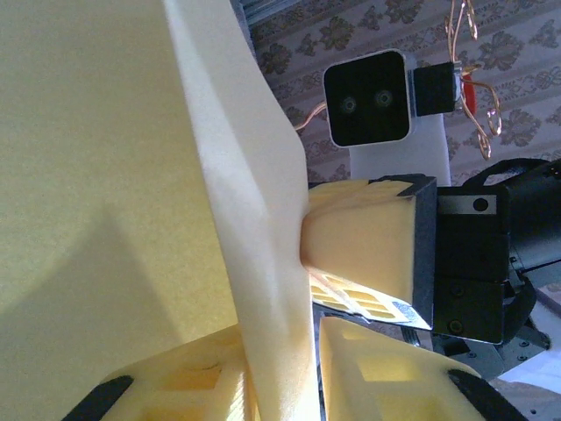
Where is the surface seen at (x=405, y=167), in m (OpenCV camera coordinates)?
(0.065, -0.023, 0.181)

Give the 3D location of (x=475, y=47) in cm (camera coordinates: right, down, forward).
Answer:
(35.4, -30.1, 62.3)

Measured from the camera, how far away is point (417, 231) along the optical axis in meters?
0.109

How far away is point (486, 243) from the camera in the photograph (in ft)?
0.473

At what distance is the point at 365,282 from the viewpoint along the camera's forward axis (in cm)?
10.0

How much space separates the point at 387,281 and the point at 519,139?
65.2 cm

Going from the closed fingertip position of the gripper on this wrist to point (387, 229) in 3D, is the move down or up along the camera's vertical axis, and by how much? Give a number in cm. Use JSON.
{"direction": "up", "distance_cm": 2.9}

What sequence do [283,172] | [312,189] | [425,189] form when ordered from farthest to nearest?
1. [312,189]
2. [425,189]
3. [283,172]

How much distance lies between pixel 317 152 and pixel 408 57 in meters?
0.591

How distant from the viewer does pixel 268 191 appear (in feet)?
0.274

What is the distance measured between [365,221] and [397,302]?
0.027 metres

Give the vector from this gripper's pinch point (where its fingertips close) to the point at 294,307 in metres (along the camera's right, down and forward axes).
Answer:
(0.001, -0.009, -0.003)

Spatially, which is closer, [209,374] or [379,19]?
[209,374]

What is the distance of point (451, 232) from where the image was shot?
0.502 feet

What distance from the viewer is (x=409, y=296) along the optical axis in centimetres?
10.3

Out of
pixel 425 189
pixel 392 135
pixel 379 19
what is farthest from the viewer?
pixel 379 19

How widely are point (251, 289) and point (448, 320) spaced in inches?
4.39

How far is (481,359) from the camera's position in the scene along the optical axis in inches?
9.28

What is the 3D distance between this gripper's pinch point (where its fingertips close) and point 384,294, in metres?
0.031

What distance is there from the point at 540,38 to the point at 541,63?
42mm

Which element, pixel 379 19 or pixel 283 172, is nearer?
pixel 283 172

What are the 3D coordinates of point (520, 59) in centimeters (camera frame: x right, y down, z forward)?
(41.4, -26.6, 59.1)

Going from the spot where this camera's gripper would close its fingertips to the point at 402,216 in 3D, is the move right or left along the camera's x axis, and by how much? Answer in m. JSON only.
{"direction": "right", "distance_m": 0.035}

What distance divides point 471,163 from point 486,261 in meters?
0.578

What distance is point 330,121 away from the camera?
0.177 meters

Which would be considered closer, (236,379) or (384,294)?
(236,379)

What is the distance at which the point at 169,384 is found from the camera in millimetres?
62
